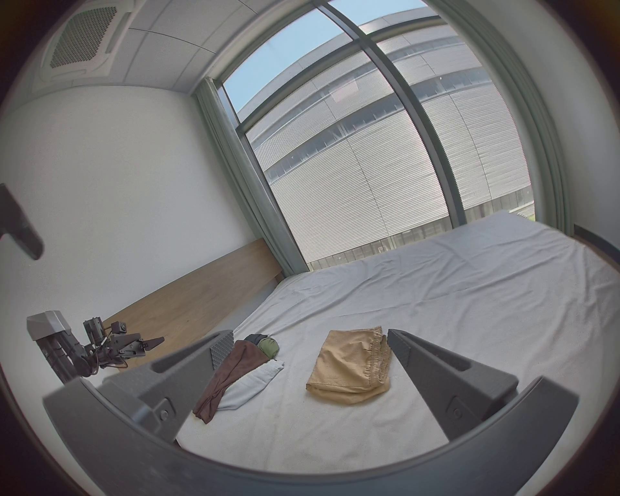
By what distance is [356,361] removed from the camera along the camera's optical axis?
0.431 metres

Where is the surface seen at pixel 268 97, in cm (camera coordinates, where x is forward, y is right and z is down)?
(120.2, -38.3, -140.2)

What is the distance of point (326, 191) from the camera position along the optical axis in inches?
53.91

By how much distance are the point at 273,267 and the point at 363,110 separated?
1.583 m

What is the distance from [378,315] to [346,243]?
0.876 m

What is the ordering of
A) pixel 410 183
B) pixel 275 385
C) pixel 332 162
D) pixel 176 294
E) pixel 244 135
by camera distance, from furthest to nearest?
pixel 244 135 > pixel 332 162 > pixel 410 183 > pixel 176 294 > pixel 275 385

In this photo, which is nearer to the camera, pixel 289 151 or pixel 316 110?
pixel 316 110

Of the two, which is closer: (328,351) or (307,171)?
(328,351)

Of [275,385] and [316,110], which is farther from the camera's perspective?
[316,110]

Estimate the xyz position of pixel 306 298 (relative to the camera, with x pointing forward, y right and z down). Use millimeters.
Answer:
(1053, -22, 320)

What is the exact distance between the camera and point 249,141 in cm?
152.4

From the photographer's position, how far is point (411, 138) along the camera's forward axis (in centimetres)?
98.1

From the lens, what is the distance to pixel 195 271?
1006 millimetres

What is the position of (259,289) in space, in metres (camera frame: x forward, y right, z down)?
(1.384, -0.434, 0.350)

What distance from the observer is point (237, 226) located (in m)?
1.510

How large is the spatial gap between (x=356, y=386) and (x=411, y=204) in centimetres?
123.6

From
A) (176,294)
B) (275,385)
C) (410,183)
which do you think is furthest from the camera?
(410,183)

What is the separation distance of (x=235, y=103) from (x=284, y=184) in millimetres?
1210

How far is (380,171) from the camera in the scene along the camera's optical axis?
3.787 ft

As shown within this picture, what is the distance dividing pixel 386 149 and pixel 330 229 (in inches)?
31.40

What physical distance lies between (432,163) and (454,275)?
886 mm

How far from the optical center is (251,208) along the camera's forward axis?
1.536 m

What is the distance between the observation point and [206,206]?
4.218 ft
